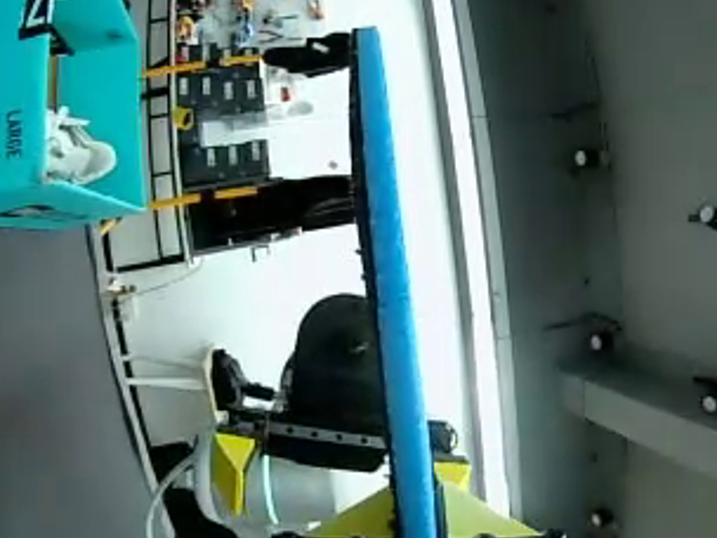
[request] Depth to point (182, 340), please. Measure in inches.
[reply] 121.9 in
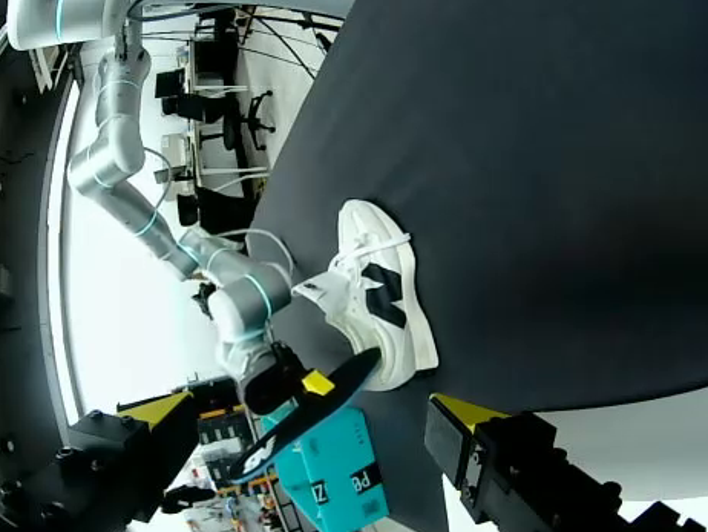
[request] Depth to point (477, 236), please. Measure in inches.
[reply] 14.2 in
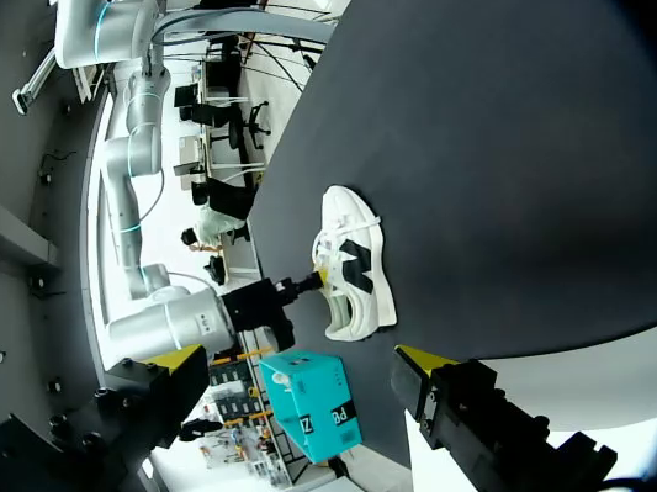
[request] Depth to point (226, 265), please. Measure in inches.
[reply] 111.8 in
